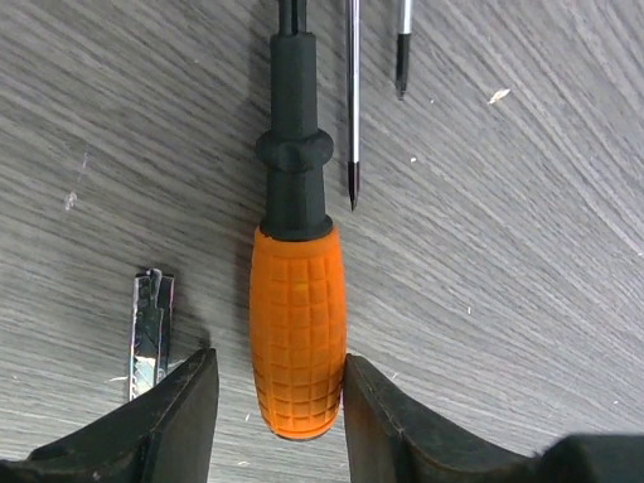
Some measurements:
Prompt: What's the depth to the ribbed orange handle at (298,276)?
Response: 4.7 inches

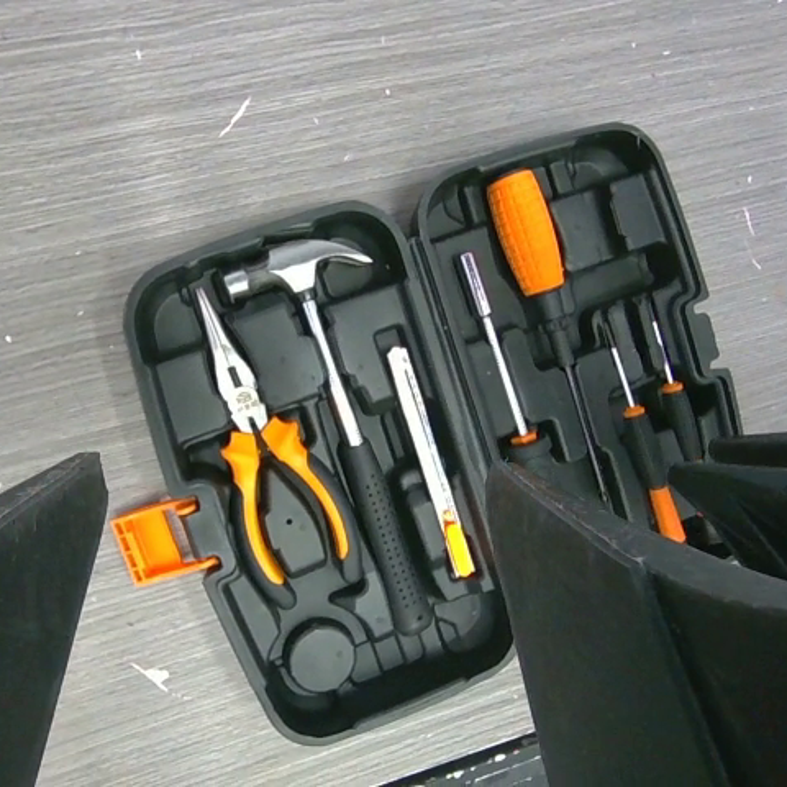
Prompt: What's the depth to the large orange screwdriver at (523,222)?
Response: 12.8 inches

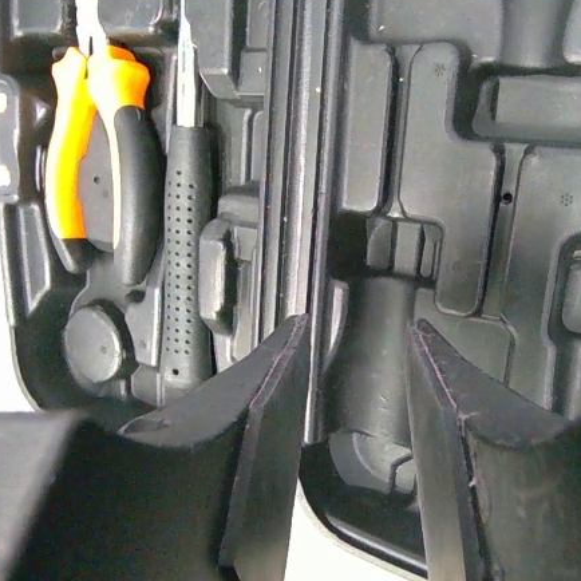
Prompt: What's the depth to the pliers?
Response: 7.9 inches

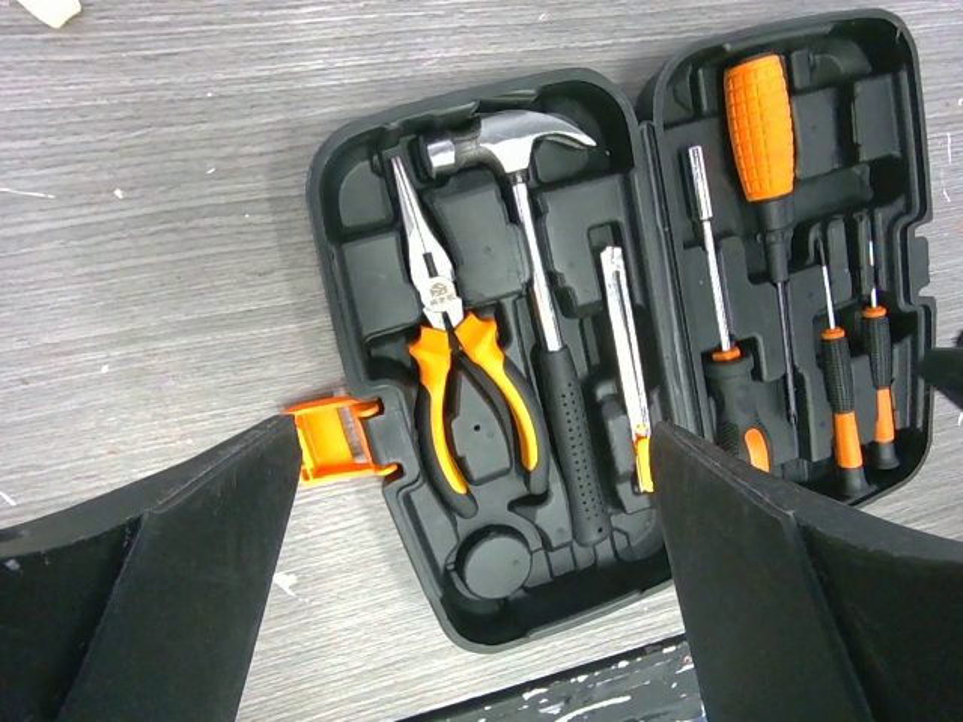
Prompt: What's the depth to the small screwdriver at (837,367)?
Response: 12.2 inches

